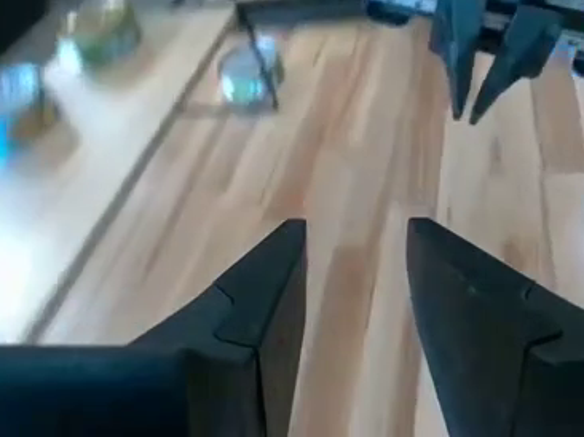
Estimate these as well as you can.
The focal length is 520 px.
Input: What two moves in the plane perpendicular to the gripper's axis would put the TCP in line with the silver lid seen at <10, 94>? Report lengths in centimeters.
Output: left: 28.0 cm; down: 4.9 cm
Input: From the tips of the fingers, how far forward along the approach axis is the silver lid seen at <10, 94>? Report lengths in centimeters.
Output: 34.3 cm
